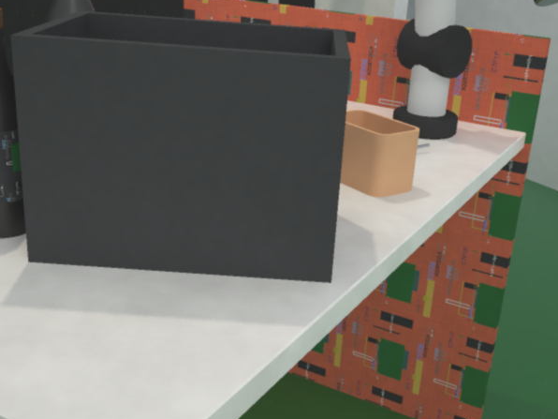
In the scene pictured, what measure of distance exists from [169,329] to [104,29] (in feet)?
1.253

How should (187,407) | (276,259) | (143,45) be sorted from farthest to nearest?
(276,259) → (143,45) → (187,407)

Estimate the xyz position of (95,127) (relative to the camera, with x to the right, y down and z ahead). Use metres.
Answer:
(-0.169, -0.076, 0.683)

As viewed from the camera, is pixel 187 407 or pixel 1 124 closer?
pixel 187 407

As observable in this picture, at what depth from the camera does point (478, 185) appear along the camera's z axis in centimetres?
109.9

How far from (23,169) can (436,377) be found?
44.50 inches

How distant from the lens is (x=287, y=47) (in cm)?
83.2

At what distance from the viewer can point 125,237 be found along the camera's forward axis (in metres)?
0.722

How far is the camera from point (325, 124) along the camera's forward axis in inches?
26.38

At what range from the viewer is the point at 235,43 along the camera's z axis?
0.834 metres

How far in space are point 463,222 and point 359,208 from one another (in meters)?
0.588

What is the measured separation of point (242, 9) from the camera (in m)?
1.567

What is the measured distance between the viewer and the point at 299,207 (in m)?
0.701

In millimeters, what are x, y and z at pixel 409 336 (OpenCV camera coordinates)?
(284, 277, 1590)

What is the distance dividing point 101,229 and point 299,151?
20.7 cm

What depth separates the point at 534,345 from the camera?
6.449ft

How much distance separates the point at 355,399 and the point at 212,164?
1145 mm

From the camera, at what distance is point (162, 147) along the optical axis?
687mm

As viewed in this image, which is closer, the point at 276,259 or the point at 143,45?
the point at 143,45

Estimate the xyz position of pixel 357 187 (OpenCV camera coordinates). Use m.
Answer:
(0.105, -0.030, 0.988)

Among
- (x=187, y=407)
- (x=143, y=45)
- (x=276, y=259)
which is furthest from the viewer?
(x=276, y=259)

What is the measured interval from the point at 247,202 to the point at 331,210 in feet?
0.264
